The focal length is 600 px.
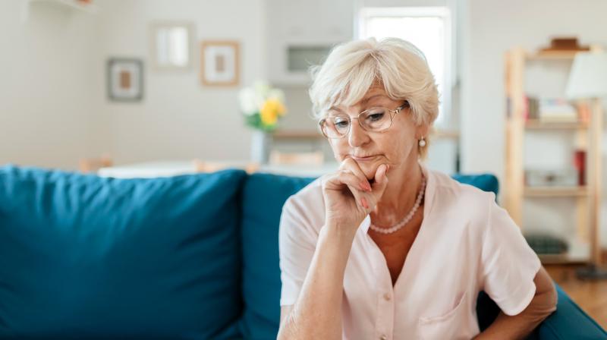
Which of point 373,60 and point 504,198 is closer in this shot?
point 373,60

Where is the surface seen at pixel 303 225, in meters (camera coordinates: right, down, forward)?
(0.00, 0.13, 1.40)

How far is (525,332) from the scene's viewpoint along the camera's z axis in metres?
1.35

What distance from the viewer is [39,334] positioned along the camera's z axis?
5.46 feet

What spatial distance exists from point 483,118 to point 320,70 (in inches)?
162

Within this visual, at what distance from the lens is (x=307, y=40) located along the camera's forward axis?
648 cm

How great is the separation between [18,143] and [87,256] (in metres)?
2.92

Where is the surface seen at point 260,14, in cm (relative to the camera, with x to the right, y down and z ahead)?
(-39, -142, 553)

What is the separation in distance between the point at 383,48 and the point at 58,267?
3.46ft

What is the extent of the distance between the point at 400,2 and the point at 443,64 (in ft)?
2.68

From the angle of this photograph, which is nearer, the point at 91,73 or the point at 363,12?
the point at 91,73

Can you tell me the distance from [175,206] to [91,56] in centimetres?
422

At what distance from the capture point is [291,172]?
3459 millimetres

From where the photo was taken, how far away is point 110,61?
5531 mm

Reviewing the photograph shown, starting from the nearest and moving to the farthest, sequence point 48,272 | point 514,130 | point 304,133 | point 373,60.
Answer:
point 373,60, point 48,272, point 514,130, point 304,133

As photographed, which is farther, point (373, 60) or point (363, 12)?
point (363, 12)

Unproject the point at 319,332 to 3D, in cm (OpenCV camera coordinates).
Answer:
(3, 33, 124)

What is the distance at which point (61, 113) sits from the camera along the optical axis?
16.0 ft

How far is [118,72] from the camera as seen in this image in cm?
554

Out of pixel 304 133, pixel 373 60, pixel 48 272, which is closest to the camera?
pixel 373 60

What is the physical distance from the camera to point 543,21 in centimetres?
509

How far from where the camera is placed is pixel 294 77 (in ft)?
21.1

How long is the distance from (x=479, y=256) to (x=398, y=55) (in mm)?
481
